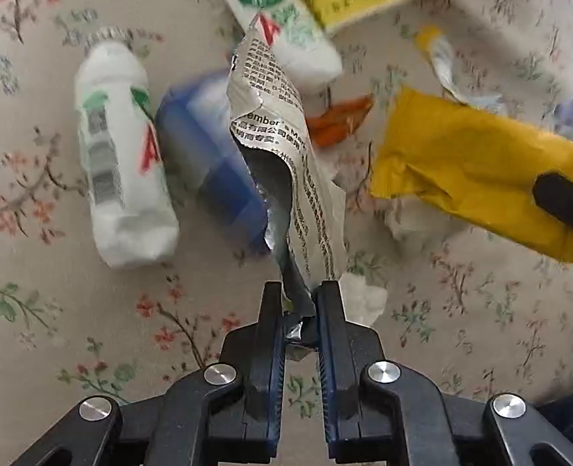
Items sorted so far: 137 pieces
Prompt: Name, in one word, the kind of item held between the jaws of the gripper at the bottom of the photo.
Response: wrapper

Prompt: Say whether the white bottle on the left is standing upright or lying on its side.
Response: lying on its side

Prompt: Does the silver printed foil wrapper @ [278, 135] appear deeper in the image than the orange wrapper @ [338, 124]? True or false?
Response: False

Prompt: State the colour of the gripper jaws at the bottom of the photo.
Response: black

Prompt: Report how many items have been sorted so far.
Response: 137 pieces

